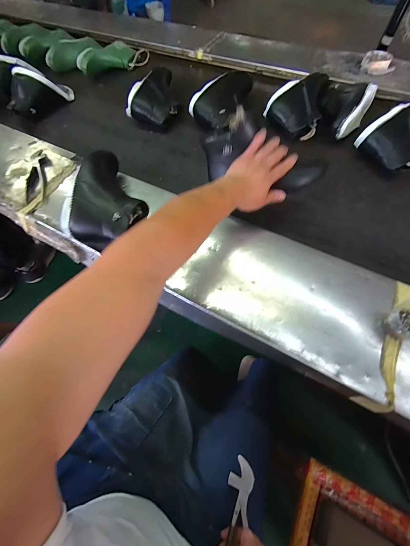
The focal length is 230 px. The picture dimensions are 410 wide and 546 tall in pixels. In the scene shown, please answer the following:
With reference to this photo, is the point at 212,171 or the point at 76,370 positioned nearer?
the point at 76,370

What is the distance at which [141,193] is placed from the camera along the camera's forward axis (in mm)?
579

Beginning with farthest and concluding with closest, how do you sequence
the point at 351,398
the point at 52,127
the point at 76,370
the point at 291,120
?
the point at 52,127 → the point at 291,120 → the point at 351,398 → the point at 76,370

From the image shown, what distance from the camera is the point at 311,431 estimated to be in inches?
39.60

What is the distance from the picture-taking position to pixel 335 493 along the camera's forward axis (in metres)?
0.477

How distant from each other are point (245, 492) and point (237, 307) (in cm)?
31.9

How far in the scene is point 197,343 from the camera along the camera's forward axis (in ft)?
3.359

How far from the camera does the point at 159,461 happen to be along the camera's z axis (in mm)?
486

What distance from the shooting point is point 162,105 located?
2.321ft

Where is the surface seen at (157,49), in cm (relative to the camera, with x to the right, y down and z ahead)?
(-19.5, -91.3, 92.0)

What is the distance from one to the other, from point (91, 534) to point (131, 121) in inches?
37.49

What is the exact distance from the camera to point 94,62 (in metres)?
0.855

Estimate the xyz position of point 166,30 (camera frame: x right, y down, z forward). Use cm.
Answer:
(-17.2, -107.2, 99.5)

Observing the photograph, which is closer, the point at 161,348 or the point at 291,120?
the point at 291,120

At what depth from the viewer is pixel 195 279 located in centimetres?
45.9

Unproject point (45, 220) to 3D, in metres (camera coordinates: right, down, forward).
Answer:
(-0.384, -0.126, 0.542)

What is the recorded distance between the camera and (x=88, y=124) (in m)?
0.811

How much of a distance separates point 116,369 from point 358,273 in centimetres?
45.4

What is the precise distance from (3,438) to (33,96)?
1016 millimetres

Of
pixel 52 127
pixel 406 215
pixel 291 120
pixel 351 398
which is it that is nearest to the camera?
pixel 351 398

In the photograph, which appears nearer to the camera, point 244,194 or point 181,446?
point 244,194

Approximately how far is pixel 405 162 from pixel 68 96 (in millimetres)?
1112

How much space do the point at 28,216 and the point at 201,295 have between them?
0.479 meters
